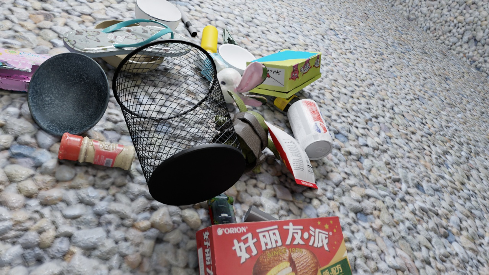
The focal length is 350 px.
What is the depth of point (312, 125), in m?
0.776
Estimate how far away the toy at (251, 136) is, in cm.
68.7
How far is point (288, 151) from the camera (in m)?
0.695
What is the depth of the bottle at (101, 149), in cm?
55.0
